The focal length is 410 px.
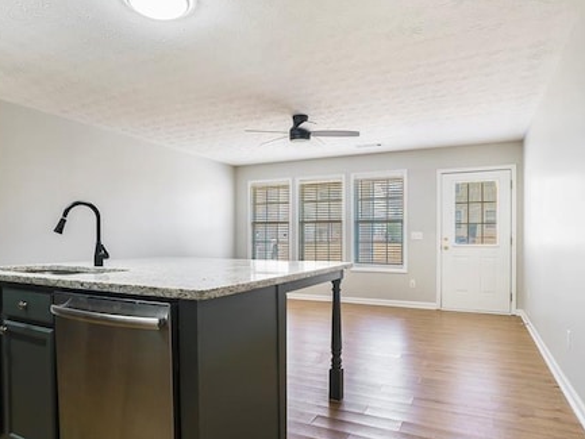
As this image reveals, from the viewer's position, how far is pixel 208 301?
1.38 m

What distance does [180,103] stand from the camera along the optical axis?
4169mm

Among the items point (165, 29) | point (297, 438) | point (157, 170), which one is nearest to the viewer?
point (297, 438)

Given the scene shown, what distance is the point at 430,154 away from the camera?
6464mm

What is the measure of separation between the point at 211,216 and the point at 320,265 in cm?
505

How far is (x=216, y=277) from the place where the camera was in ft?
5.47

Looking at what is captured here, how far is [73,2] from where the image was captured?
2.34 meters

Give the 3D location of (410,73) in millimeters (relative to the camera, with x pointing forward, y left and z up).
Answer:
(3533, -953, 1193)

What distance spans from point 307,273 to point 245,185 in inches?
233

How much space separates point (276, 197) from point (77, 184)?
12.0ft

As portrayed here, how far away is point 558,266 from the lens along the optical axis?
3.20 metres

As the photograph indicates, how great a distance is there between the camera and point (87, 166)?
483 centimetres

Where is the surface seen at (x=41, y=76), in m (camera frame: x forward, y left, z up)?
(3.40, 2.14, 1.21)

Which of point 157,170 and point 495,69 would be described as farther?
point 157,170

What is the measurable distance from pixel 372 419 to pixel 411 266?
430cm

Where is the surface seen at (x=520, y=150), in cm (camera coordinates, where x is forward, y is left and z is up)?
(600, -313, 94)

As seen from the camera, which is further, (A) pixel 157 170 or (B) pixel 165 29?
(A) pixel 157 170

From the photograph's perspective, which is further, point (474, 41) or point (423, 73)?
point (423, 73)

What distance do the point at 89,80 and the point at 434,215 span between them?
4.99 meters

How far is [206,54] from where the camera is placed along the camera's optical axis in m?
3.07

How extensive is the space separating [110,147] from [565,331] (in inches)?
199

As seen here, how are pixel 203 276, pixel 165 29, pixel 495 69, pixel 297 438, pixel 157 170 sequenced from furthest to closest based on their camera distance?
1. pixel 157 170
2. pixel 495 69
3. pixel 165 29
4. pixel 297 438
5. pixel 203 276

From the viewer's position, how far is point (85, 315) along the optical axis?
1.49 m
